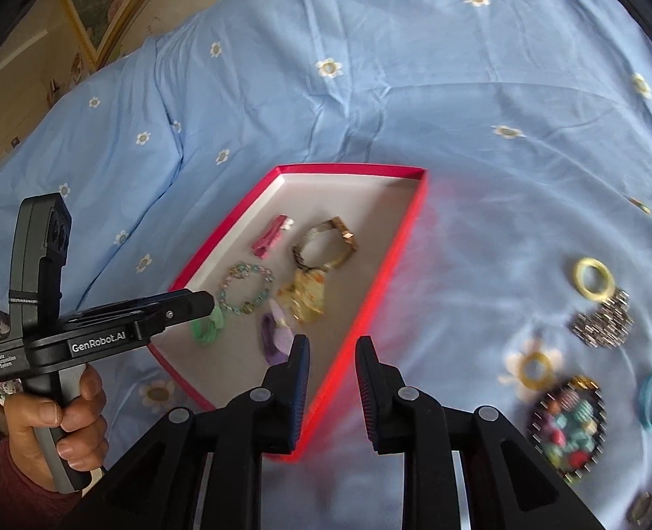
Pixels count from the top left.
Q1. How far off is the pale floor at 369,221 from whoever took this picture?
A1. Approximately 26.6cm.

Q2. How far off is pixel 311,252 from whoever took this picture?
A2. Approximately 26.6cm.

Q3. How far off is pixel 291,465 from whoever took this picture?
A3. Approximately 13.9cm.

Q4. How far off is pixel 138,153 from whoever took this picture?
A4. Approximately 62.1cm.

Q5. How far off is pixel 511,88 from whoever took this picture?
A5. Approximately 27.5cm.

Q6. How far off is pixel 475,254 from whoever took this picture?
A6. Approximately 19.7cm.

